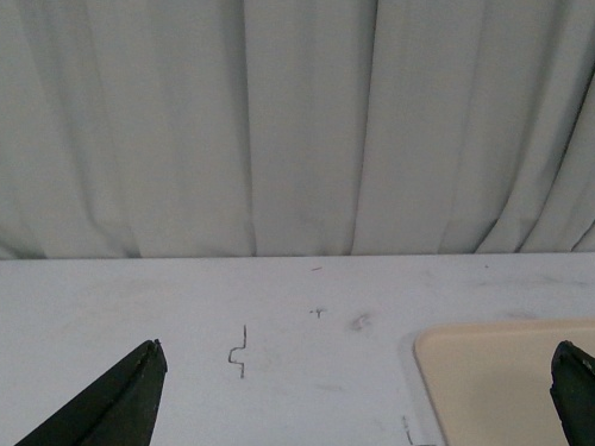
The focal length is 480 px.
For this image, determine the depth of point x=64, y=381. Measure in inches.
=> Point x=64, y=381 sits about 16.5 in away.
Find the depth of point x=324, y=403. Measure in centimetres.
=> It's about 39.7 cm away.
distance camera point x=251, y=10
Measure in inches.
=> About 16.5 in.
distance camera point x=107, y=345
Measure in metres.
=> The depth is 0.459 m.
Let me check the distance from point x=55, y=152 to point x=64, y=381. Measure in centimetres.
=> Looks like 22.8 cm.
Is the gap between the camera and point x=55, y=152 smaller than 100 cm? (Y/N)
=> Y
